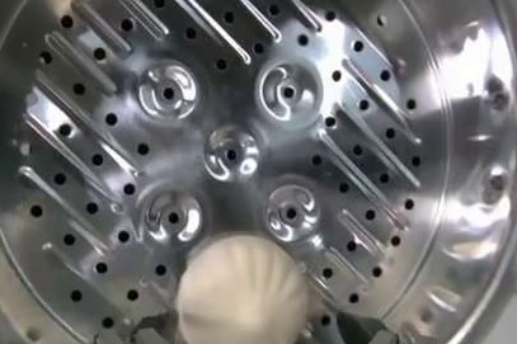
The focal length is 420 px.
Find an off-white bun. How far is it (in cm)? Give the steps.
Position in the image: (241, 301)
Endpoints: (178, 296), (308, 298)
Apparent span = sqrt((308 - 178)^2 + (298 - 296)^2) = 130 px
Physical span ≈ 7.1 cm
Depth = focal length * physical span / apparent span = 420 * 7.1 / 130 = 22.9 cm
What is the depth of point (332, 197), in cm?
26.4
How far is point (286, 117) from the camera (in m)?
0.255
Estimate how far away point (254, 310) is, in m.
0.215
